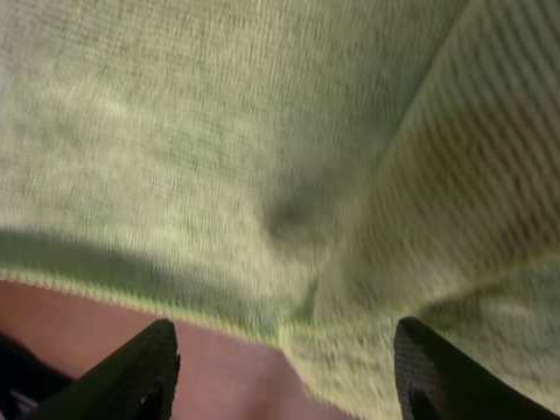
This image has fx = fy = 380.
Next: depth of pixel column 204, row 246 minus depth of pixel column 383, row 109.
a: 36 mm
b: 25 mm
a: 36 mm
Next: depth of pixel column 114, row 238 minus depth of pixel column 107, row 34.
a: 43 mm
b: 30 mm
b: 30 mm
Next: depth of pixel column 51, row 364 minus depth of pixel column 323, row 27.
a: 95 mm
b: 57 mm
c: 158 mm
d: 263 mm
c: 158 mm
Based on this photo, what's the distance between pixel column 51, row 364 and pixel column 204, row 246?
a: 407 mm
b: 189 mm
b: 189 mm
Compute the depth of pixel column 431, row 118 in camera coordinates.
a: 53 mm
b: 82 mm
b: 82 mm
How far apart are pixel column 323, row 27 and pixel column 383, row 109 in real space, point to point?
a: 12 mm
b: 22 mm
b: 22 mm
